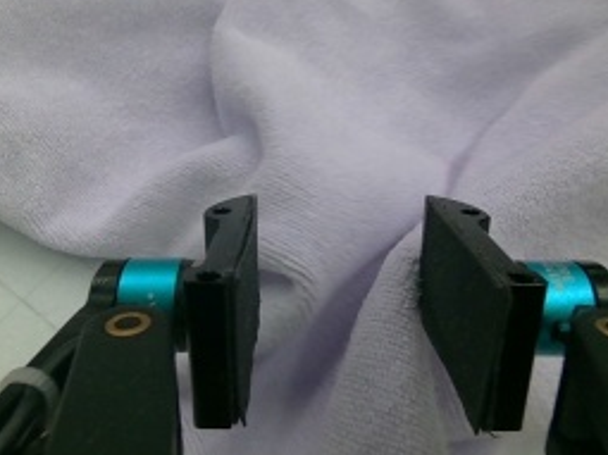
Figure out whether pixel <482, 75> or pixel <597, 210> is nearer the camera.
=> pixel <597, 210>
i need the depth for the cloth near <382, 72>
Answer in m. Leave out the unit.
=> 0.192
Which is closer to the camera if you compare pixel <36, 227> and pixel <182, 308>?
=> pixel <182, 308>
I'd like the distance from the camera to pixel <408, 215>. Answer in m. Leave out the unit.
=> 0.148
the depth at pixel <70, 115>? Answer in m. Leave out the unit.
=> 0.168
